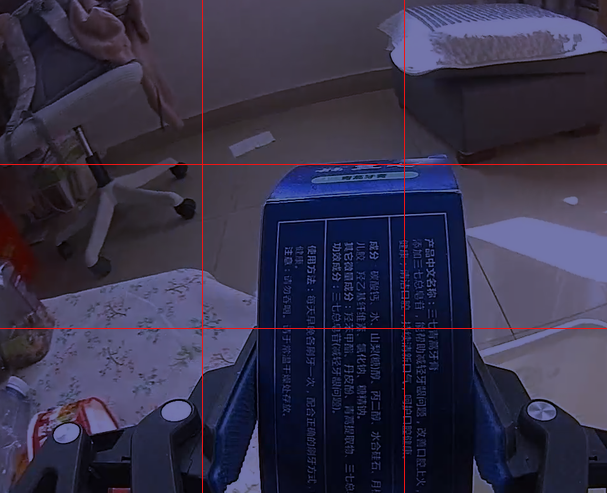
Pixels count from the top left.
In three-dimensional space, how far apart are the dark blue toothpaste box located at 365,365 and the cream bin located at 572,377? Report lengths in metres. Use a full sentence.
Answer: As the crow flies, the dark blue toothpaste box located at 365,365 to the cream bin located at 572,377 is 0.38 m.
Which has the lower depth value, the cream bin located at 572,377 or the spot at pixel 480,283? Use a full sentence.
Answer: Measured from the camera, the closer of the cream bin located at 572,377 and the spot at pixel 480,283 is the cream bin located at 572,377.
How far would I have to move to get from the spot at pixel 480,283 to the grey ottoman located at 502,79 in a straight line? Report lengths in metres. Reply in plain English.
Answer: Straight-line distance, the spot at pixel 480,283 to the grey ottoman located at 502,79: 0.56 m.
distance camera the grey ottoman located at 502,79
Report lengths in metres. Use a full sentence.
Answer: The depth at the grey ottoman located at 502,79 is 0.85 m.
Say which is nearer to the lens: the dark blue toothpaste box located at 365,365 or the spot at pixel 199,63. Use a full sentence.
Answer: For the dark blue toothpaste box located at 365,365 versus the spot at pixel 199,63, closer to the camera is the dark blue toothpaste box located at 365,365.
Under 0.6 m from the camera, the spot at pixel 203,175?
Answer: nope
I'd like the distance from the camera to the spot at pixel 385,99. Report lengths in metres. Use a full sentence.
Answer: From where the picture was taken, the spot at pixel 385,99 is about 1.51 m away.
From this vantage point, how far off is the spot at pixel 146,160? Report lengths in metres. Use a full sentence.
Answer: The z-distance from the camera to the spot at pixel 146,160 is 1.70 m.
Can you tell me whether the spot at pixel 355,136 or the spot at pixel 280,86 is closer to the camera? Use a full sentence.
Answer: In the depth comparison of the spot at pixel 355,136 and the spot at pixel 280,86, the closer one is the spot at pixel 355,136.
